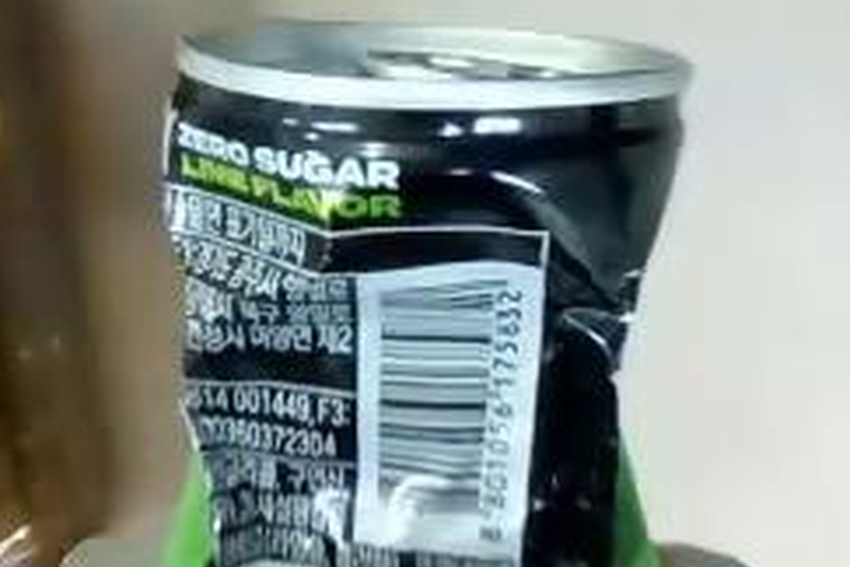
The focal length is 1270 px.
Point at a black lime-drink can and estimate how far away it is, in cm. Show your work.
Position in the image: (407, 208)
Endpoints: (201, 455), (612, 496)
Apparent size = sqrt((612 - 201)^2 + (496 - 455)^2) = 413 px
Physical size: about 3.7 cm
Depth = focal length * physical size / apparent size = 1270 * 3.7 / 413 = 11.4 cm
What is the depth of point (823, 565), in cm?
25.8
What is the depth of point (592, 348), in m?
0.107
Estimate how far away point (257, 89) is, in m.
0.106
